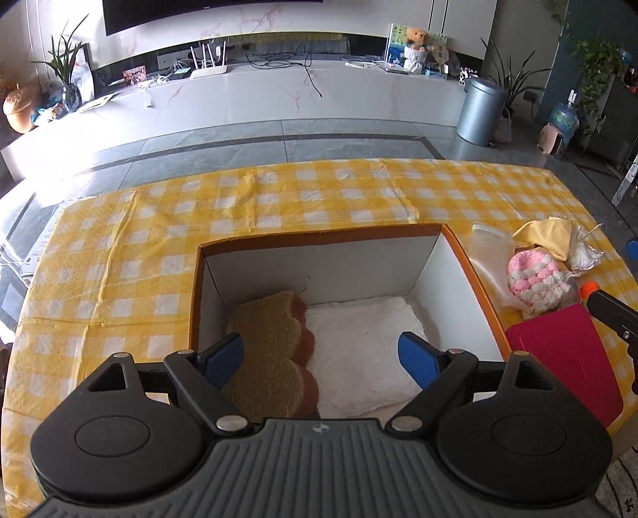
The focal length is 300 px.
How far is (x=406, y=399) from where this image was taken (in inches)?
9.97

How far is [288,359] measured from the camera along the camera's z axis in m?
0.219

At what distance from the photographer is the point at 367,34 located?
1.340 m

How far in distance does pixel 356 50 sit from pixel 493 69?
1.026 meters

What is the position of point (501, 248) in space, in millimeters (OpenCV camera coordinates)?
(260, -26, 371)

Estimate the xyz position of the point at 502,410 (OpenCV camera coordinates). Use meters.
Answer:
(0.042, 0.033, 0.053)

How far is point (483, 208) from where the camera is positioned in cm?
44.7

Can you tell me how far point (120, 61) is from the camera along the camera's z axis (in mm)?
1144

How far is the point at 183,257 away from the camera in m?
0.350

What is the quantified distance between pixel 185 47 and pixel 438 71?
1505mm

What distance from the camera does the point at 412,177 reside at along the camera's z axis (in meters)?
0.486

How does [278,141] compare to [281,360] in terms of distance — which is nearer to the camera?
[281,360]

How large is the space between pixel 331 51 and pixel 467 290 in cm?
179.5

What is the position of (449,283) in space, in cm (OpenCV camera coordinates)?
(11.3, 1.5, 24.4)

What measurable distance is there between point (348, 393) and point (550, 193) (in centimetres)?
63.8

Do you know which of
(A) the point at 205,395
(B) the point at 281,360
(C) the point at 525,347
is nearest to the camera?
(A) the point at 205,395

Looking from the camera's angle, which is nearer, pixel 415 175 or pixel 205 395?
pixel 205 395

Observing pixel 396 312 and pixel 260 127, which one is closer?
pixel 396 312

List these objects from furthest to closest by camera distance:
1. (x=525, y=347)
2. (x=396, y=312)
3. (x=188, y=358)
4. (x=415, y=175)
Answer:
(x=415, y=175)
(x=396, y=312)
(x=525, y=347)
(x=188, y=358)

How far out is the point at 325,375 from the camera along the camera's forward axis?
0.267 metres

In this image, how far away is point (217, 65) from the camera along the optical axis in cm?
129.0

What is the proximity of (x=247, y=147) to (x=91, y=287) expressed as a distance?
1141 mm

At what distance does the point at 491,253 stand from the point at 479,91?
1486 millimetres
